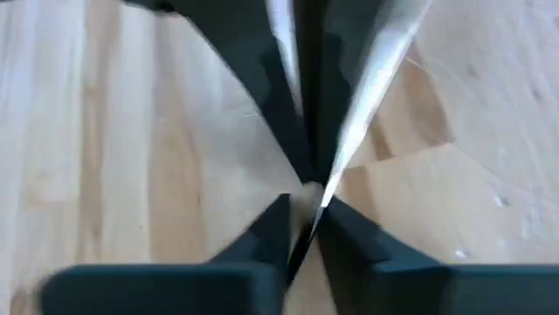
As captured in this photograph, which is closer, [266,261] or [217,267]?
[217,267]

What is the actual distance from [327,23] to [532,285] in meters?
0.05

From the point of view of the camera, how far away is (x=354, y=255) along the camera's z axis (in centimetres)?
6.9

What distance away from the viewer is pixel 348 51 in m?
0.06

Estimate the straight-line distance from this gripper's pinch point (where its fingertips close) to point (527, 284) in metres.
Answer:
0.08

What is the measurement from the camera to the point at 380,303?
5.6 centimetres

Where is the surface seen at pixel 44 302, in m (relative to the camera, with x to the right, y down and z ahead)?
(-0.029, 0.018, 0.034)

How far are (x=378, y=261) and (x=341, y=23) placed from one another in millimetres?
49

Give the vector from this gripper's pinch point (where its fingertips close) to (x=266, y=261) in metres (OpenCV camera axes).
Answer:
(-0.013, 0.002, -0.052)

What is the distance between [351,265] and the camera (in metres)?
0.07

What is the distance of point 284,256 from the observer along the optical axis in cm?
6.2

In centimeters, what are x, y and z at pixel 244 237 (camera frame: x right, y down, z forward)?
(-0.8, 1.9, 6.7)

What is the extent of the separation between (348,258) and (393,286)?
0.83 inches

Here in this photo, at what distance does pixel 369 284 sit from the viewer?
60 millimetres

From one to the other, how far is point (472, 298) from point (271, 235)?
4.3 centimetres

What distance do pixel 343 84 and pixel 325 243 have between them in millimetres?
50

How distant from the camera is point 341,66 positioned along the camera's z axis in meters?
0.06

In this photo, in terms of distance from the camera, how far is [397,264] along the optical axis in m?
0.06

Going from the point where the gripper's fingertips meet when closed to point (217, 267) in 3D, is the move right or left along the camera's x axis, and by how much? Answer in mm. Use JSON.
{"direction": "left", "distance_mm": 18}

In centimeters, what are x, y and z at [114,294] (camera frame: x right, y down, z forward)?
(-2.0, 1.6, 3.4)

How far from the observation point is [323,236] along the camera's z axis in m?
0.09
